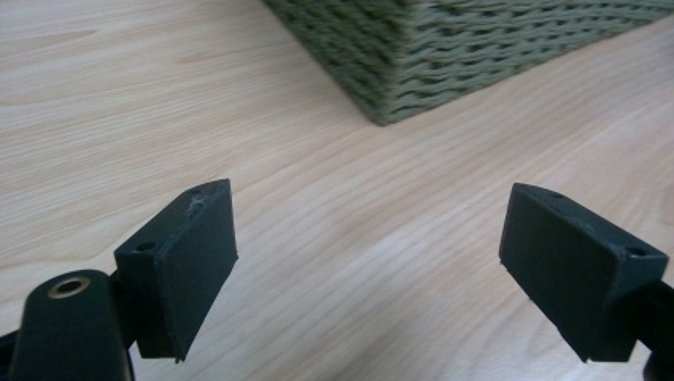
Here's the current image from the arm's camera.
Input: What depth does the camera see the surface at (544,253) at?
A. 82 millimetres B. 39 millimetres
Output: A.
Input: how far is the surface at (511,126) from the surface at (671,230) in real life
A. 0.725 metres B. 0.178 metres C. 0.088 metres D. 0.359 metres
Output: C.
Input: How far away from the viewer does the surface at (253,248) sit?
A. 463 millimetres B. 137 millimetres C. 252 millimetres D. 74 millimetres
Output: B.
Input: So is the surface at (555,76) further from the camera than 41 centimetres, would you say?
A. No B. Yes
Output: A.
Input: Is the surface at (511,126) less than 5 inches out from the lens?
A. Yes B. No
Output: B.
